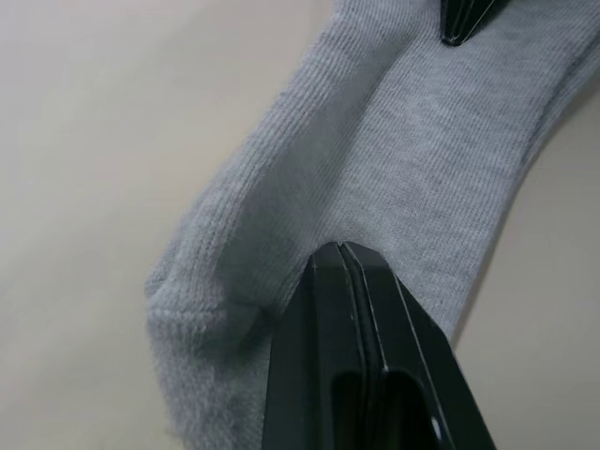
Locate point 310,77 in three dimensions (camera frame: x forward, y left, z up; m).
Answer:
(0.093, -0.003, 0.038)

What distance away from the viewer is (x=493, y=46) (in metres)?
0.106

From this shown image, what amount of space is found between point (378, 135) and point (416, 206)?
22mm

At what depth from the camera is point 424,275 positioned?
88 mm

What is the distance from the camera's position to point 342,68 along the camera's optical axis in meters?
0.095

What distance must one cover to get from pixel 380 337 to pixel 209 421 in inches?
1.27

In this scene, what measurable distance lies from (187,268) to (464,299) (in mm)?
62

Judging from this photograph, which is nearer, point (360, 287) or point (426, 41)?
point (360, 287)

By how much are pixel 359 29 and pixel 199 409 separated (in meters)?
0.097

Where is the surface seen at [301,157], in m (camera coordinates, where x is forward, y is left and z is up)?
(0.090, 0.000, 0.017)

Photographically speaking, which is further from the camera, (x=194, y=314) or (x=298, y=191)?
(x=298, y=191)

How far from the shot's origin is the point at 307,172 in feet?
0.301

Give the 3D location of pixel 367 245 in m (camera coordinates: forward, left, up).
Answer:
(0.091, -0.017, -0.005)

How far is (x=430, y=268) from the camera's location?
8.8 centimetres

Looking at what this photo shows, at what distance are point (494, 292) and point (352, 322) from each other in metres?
0.045

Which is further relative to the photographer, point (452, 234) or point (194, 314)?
point (452, 234)

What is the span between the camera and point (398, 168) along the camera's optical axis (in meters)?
0.096

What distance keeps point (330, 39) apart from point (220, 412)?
9.0 cm

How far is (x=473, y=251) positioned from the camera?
8.9 cm

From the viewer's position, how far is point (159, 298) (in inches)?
2.56

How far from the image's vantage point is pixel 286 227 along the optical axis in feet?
0.289
